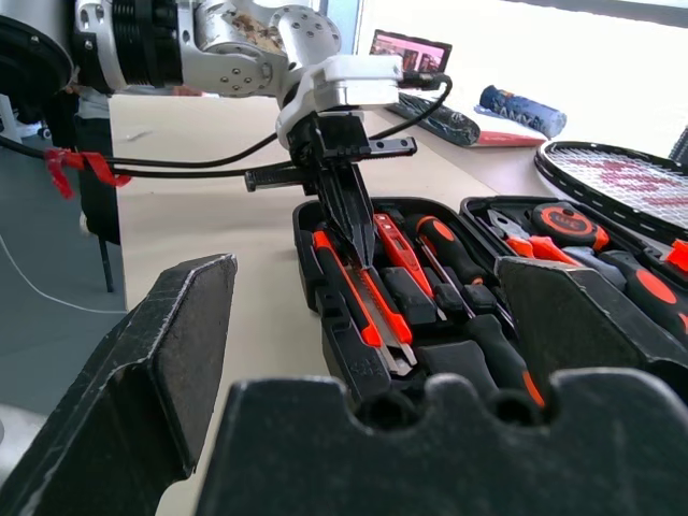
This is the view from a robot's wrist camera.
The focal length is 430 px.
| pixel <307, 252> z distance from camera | 28 centimeters |
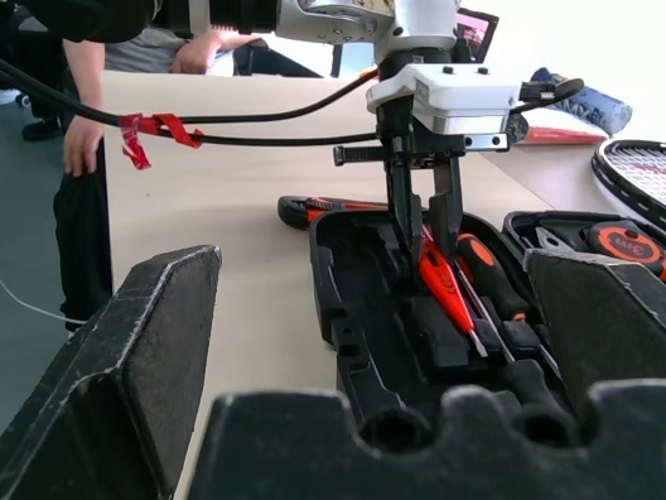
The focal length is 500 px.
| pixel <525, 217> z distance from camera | 38 centimeters |
